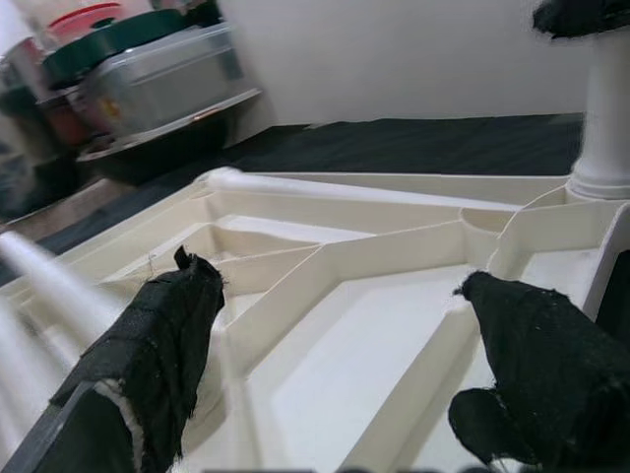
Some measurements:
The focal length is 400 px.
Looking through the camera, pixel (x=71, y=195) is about 92 cm away.
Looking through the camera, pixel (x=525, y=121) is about 49 cm away.
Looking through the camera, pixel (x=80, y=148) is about 94 cm away.
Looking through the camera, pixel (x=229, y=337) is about 22 cm away.
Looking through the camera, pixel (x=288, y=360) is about 22 cm away.
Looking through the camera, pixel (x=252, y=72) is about 81 cm away.
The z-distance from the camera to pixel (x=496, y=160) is 41 cm.
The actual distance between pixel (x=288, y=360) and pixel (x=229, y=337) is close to 4 cm.
